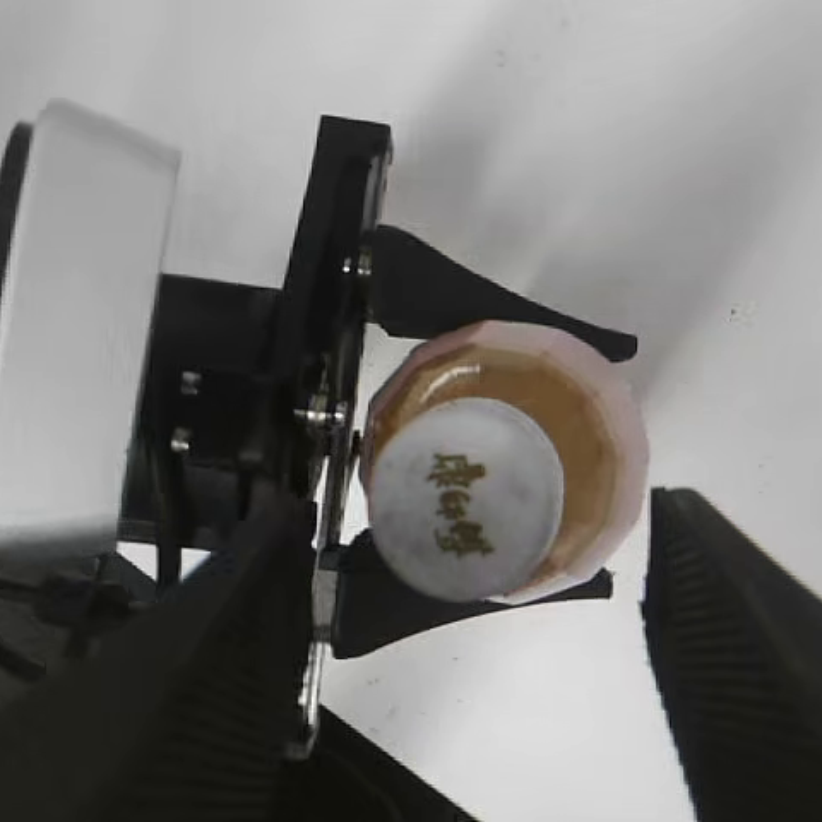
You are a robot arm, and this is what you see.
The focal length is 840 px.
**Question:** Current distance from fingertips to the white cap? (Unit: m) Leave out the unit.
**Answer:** 0.012

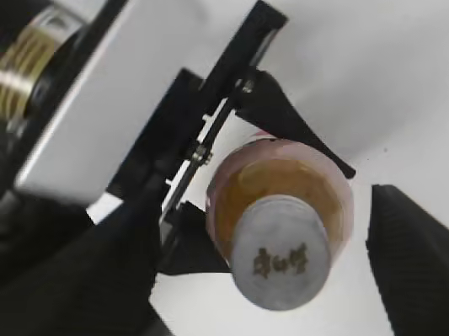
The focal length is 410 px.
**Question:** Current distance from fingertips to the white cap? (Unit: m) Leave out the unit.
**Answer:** 0.015

